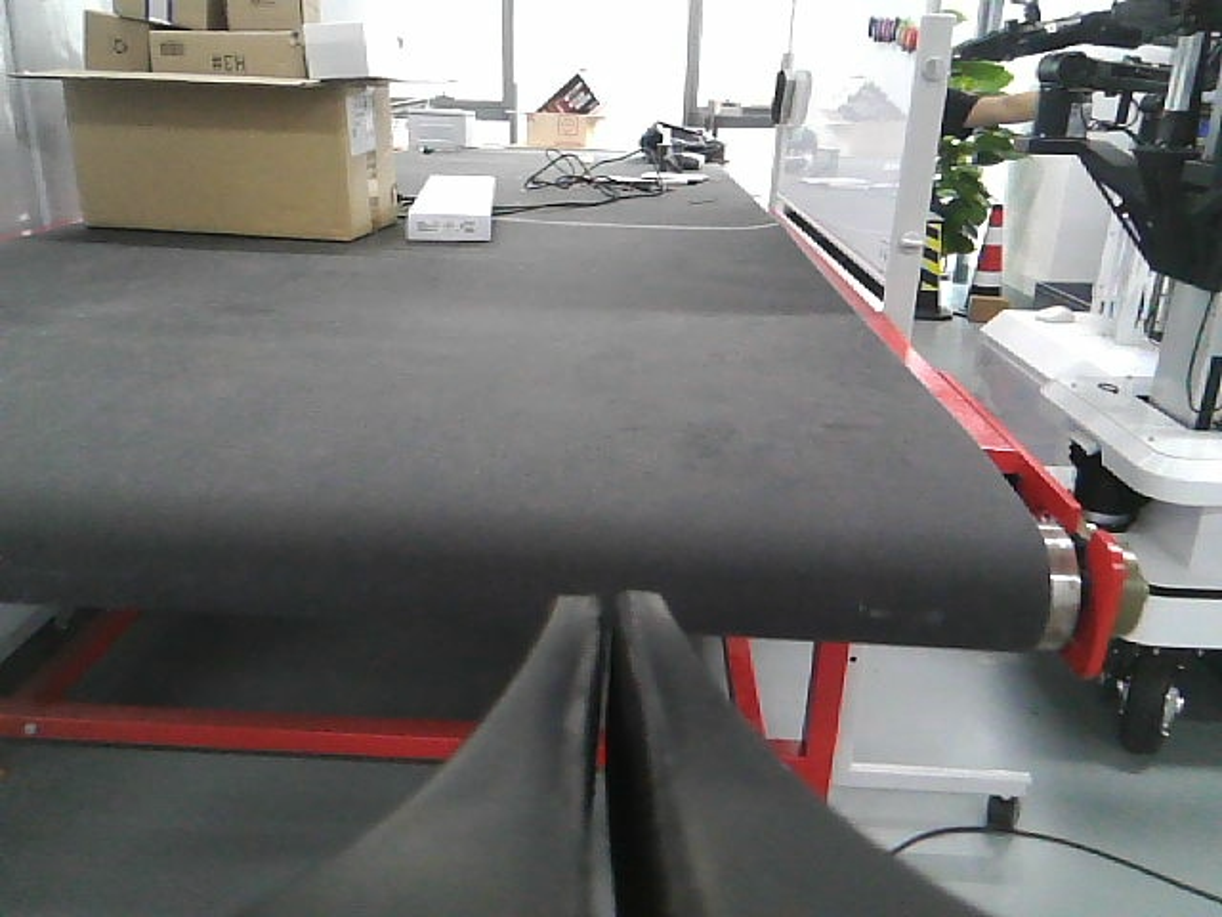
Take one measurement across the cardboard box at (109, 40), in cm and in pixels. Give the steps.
Real size ≈ 9.9 cm
Opposite edges: (84, 39), (147, 42)
Size in the image = √((147 − 84)² + (42 − 39)²) = 63 px
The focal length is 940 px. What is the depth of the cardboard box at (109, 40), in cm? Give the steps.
Distance = focal length × real size ÷ size in the image = 940 × 9.9 ÷ 63 = 147.7 cm
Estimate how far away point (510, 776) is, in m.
0.075
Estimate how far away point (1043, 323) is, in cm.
240.1
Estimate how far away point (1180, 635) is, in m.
1.557
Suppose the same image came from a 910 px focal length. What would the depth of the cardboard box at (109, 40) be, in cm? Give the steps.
Distance = focal length × real size ÷ size in the image = 910 × 9.9 ÷ 63 = 143.0 cm
